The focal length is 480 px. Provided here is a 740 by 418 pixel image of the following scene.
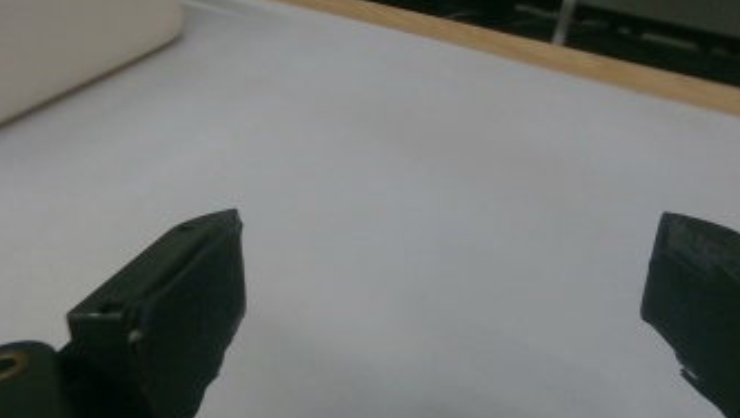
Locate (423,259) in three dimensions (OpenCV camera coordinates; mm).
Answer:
(27, 25, 239)

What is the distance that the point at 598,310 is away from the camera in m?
0.216

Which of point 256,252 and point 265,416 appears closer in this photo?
point 265,416

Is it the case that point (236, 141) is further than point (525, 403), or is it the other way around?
point (236, 141)

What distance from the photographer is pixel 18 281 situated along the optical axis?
0.229 metres

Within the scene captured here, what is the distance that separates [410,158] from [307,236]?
0.286ft

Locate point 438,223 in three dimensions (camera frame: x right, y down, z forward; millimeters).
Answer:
(37, 8, 258)

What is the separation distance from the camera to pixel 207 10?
471mm

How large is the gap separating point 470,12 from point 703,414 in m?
2.134

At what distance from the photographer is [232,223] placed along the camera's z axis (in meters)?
0.088

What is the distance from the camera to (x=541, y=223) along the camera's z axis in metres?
0.258

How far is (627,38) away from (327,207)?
208.1cm

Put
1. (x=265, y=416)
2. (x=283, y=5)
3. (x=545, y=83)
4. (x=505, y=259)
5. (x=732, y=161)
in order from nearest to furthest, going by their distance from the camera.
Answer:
1. (x=265, y=416)
2. (x=505, y=259)
3. (x=732, y=161)
4. (x=545, y=83)
5. (x=283, y=5)

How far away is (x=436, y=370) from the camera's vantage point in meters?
0.196

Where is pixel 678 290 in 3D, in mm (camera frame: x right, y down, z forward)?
(53, 14, 80)

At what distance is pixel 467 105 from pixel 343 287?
0.600 ft

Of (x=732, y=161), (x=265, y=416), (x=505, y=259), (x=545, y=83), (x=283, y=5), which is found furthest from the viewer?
(x=283, y=5)

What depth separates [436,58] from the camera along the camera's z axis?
40.1 centimetres

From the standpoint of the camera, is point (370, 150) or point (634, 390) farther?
point (370, 150)

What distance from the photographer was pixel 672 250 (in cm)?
8.1

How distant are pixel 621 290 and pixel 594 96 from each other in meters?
0.189

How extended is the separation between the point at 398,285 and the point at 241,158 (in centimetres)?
13.3

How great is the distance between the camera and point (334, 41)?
0.424 metres
